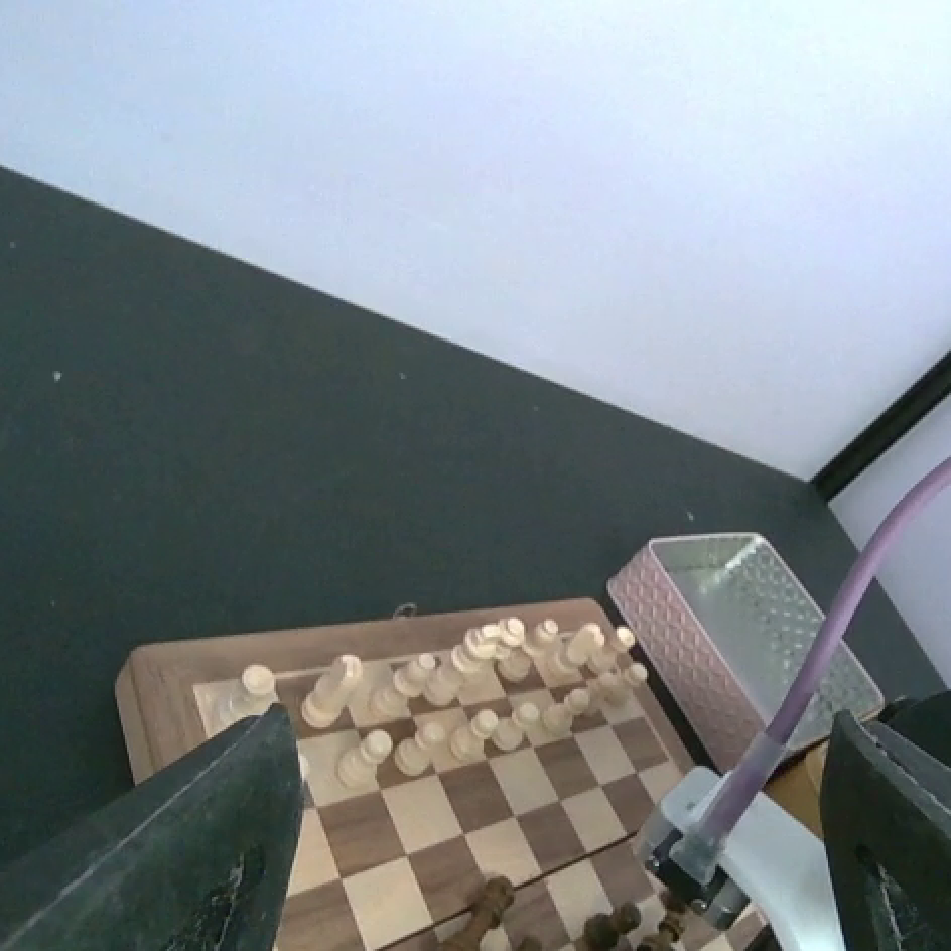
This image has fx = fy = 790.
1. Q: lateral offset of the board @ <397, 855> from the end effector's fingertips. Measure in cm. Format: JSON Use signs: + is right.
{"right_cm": -6.9}
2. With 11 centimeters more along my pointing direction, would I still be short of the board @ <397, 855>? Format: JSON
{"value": true}
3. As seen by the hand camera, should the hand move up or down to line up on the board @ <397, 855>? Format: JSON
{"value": "down"}
